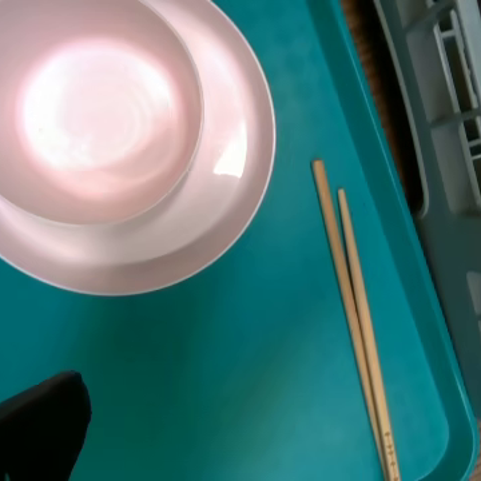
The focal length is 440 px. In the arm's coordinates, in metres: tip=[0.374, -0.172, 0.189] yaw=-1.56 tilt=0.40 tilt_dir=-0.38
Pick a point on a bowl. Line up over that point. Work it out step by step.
Bowl: pixel (76, 99)
Spot straight below the gripper: (249, 268)
Gap right in the picture ≈ -0.100 m
Gap up in the picture ≈ 0.102 m
Picture right, in the arm's axes = (cos(yaw), sin(yaw)) = (cos(-1.56), sin(-1.56)) = (0.011, -1.000)
Picture up, in the arm's axes = (-sin(yaw), cos(yaw)) = (1.000, 0.011)
Move = gap right * picture right + gap up * picture up = -0.100 * (0.011, -1.000) + 0.102 * (1.000, 0.011) = (0.101, 0.101) m
Goal = tip + move = (0.374, -0.172) + (0.101, 0.101) = (0.475, -0.071) m
Distance to move = sqrt(0.101^2 + 0.101^2) = 0.143 m
Lined up already (within 0.02 m)? 0.143 >= 0.02, so no
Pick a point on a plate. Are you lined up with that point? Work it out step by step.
Plate: pixel (130, 258)
Spot straight below the gripper: (249, 268)
Gap right in the picture ≈ -0.073 m
Gap up in the picture ≈ 0.009 m
Picture right, in the arm's axes = (cos(yaw), sin(yaw)) = (cos(-1.56), sin(-1.56)) = (0.011, -1.000)
Picture up, in the arm's axes = (-sin(yaw), cos(yaw)) = (1.000, 0.011)
Move = gap right * picture right + gap up * picture up = -0.073 * (0.011, -1.000) + 0.009 * (1.000, 0.011) = (0.008, 0.073) m
Goal = tip + move = (0.374, -0.172) + (0.008, 0.073) = (0.382, -0.099) m
Distance to move = sqrt(0.008^2 + 0.073^2) = 0.073 m
Lined up (within 0.02 m)? 0.073 >= 0.02, so no
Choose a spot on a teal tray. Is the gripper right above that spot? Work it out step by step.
Teal tray: pixel (213, 360)
Spot straight below the gripper: (249, 268)
Gap right in the picture ≈ -0.024 m
Gap up in the picture ≈ -0.061 m
Picture right, in the arm's axes = (cos(yaw), sin(yaw)) = (cos(-1.56), sin(-1.56)) = (0.011, -1.000)
Picture up, in the arm's axes = (-sin(yaw), cos(yaw)) = (1.000, 0.011)
Move = gap right * picture right + gap up * picture up = -0.024 * (0.011, -1.000) + (-0.061) * (1.000, 0.011) = (-0.061, 0.023) m
Goal = tip + move = (0.374, -0.172) + (-0.061, 0.023) = (0.313, -0.149) m
Distance to move = sqrt((-0.061)^2 + 0.023^2) = 0.065 m
Lined up (within 0.02 m)? 0.065 >= 0.02, so no
